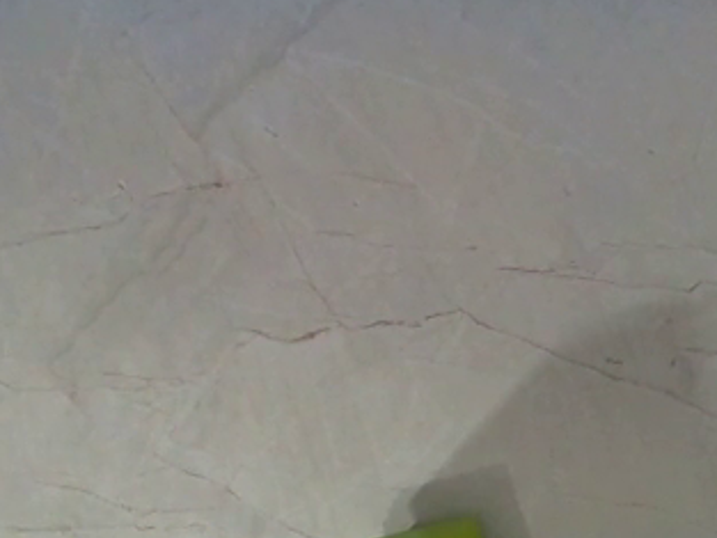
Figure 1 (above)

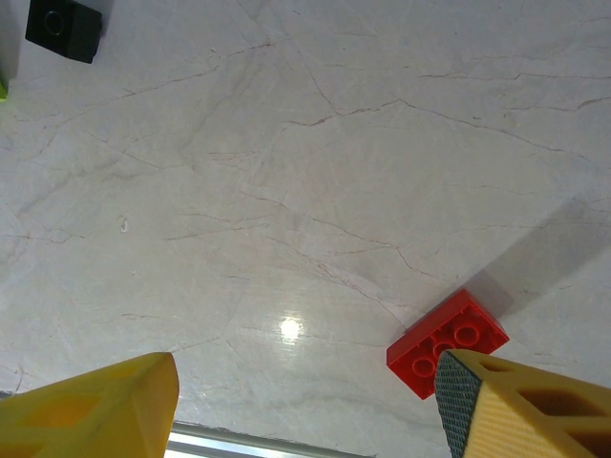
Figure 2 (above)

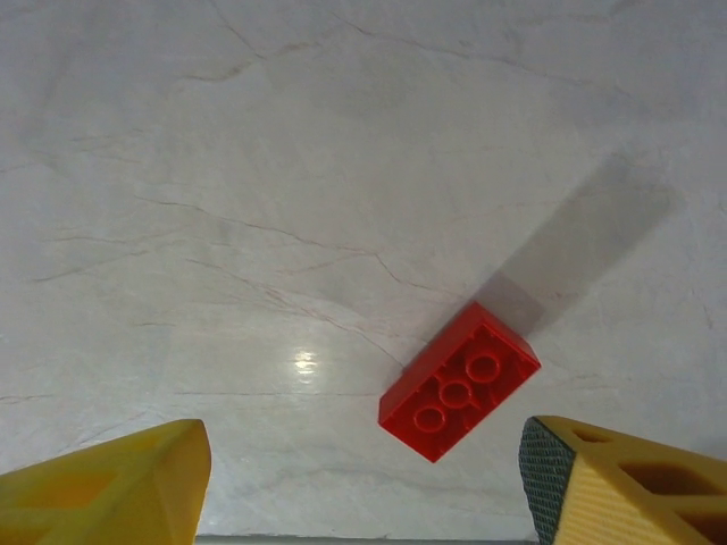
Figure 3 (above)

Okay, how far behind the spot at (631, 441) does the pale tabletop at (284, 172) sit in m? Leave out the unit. 0.103
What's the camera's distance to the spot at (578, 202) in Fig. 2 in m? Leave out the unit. 0.204
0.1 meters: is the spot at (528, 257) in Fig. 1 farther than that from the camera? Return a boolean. True
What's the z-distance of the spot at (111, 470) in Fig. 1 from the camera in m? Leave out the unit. 0.294
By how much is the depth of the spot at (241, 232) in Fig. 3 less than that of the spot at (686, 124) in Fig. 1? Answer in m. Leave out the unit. 0.039
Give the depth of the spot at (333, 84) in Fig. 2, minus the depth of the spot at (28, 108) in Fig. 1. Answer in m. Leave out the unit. -0.079
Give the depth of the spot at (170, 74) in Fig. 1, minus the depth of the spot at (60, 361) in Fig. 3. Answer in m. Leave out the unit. 0.057
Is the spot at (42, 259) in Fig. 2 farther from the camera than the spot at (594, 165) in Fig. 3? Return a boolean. True
